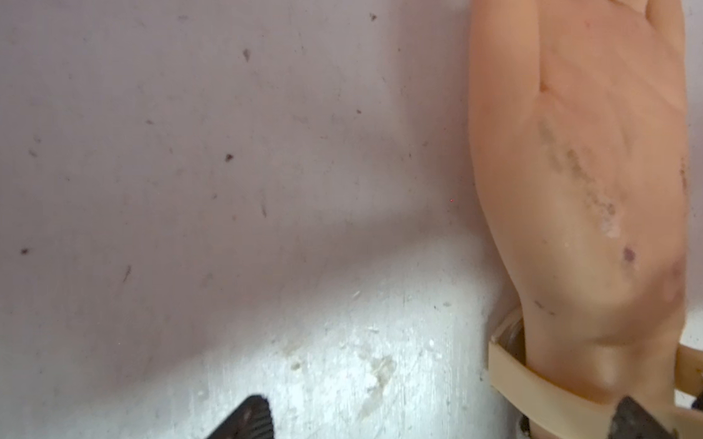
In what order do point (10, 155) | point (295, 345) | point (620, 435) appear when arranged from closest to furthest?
point (620, 435)
point (10, 155)
point (295, 345)

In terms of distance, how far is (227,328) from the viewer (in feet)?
0.40

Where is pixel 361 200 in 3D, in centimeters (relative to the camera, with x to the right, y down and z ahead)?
(0.4, -0.6, 12.4)

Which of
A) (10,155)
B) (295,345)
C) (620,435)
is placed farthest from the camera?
(295,345)

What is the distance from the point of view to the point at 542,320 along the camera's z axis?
0.12m

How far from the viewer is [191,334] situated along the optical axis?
121 mm

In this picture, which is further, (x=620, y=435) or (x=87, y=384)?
(x=87, y=384)

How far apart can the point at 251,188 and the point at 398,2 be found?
63 mm

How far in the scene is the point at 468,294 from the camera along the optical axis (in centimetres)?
13.9

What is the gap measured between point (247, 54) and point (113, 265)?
0.06 m

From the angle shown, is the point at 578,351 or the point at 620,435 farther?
the point at 578,351

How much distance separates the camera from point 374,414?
0.14m

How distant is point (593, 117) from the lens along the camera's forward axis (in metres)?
0.09

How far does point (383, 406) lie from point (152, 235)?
3.22 inches

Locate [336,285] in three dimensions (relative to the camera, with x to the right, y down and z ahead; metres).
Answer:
(-0.003, 0.018, 0.128)

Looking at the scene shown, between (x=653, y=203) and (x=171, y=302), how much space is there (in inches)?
5.14

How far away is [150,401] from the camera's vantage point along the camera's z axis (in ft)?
0.40

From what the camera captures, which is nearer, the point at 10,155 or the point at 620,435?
the point at 620,435

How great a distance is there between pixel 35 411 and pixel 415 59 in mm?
123

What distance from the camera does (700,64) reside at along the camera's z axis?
0.475ft

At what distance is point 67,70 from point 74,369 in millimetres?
65

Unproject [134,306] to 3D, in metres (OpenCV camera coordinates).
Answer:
(-0.051, 0.019, 0.117)

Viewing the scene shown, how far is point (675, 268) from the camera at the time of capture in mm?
109
